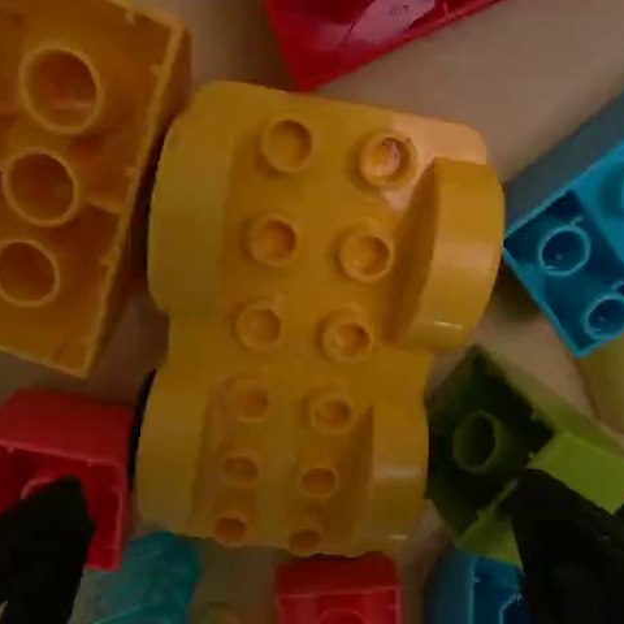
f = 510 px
Is the orange-yellow block at x=40, y=181's pixel column index in the image higher than the yellow car-shaped block at x=297, y=312's?
A. no
B. yes
Answer:
A. no
Which direction, right or left, would you tug the orange-yellow block at x=40, y=181 to get it nearer the middle of the image?
A. right
B. left
Answer:
A. right
